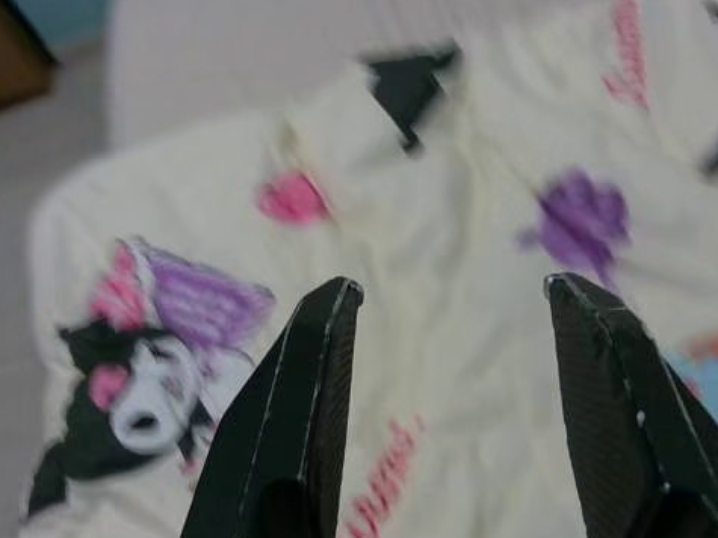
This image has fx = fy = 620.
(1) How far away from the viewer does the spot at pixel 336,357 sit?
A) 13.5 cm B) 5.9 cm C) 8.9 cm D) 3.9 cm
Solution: C)
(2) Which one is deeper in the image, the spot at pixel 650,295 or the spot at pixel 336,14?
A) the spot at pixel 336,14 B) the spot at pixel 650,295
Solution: A)
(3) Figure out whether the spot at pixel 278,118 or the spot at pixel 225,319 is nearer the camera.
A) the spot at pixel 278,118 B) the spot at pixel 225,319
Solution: B)
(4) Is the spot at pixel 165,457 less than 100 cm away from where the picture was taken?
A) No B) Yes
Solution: B)
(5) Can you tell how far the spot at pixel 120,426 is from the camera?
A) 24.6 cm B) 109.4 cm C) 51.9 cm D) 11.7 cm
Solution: C)
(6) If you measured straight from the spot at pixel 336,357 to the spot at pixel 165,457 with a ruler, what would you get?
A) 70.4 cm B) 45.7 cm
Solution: B)
